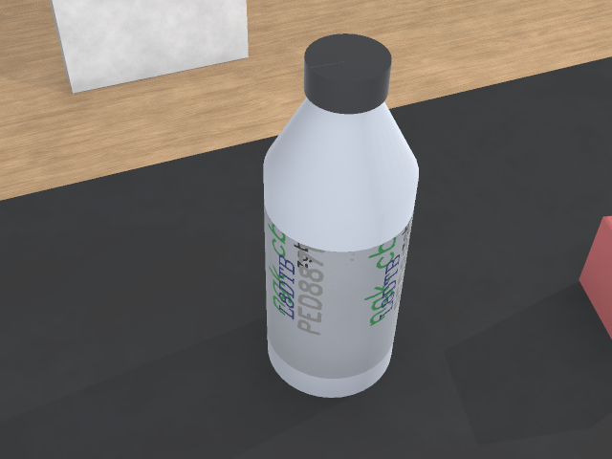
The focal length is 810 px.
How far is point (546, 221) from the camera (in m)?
0.456
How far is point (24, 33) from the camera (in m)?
1.745
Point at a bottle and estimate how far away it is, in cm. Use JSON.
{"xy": [338, 222], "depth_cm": 29.3}
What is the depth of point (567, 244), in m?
0.444
